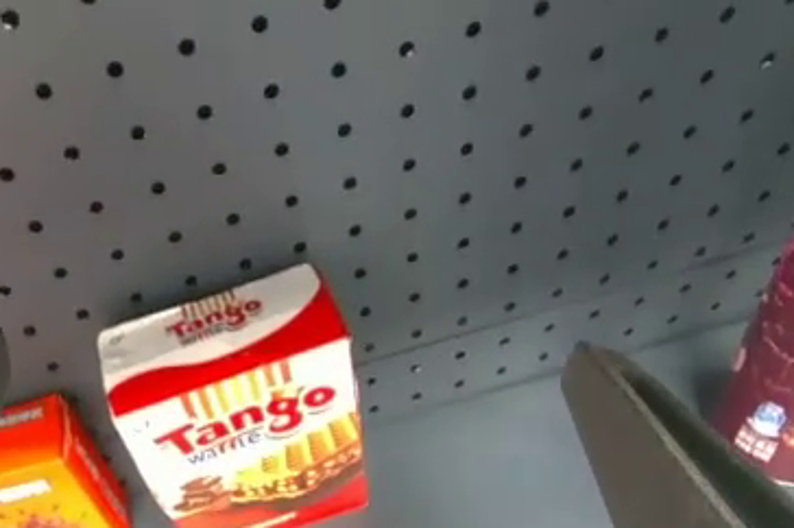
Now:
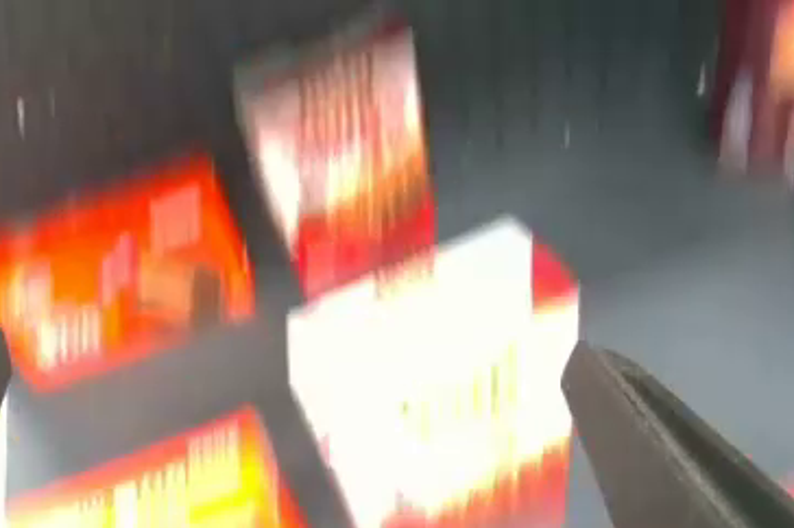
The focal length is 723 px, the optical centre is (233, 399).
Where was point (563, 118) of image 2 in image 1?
[537, 361]
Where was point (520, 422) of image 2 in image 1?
out of view
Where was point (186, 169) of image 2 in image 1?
[37, 421]
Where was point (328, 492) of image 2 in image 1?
out of view
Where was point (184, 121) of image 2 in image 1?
[35, 362]
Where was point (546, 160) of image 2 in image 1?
[511, 405]
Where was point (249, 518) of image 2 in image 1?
out of view
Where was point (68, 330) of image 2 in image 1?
out of view
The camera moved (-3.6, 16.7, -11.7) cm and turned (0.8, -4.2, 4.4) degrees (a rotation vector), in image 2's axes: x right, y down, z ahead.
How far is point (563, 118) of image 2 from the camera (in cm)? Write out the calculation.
Same point in image 1: (537, 361)
Lens distortion: small
Without the rotation = (537, 361) rotated by (-0.8, 4.2, -4.4) degrees = (598, 344)
Shift in y = 344 - 118 = 226 px
Pixels from centre = 344 - 399 = -55 px
Depth = (focal length * move down - pixels from centre * move ahead) / shift = (723 * 16.7 - (-55) * (-11.7)) / 226 = (12074.1 - 643.5) / 226 = 11430.6 / 226 = 50.6 cm
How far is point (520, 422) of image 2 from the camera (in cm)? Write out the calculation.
Same point in image 1: out of view, so can't triangulate
Depth: about 27.7 cm
